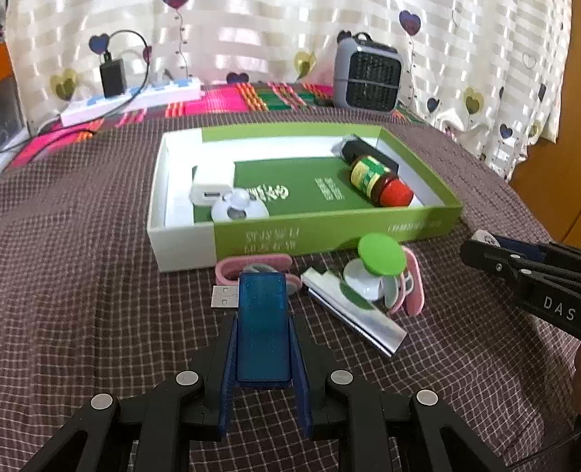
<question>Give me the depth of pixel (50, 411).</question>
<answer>85 mm</answer>
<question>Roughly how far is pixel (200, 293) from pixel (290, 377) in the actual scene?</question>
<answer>85 mm</answer>
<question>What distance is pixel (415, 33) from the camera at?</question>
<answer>479 mm</answer>
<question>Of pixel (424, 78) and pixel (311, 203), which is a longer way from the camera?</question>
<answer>pixel (424, 78)</answer>
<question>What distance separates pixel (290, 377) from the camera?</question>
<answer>96 mm</answer>
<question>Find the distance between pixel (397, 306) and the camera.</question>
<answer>155 mm</answer>
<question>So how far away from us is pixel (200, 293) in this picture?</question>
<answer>159 mm</answer>
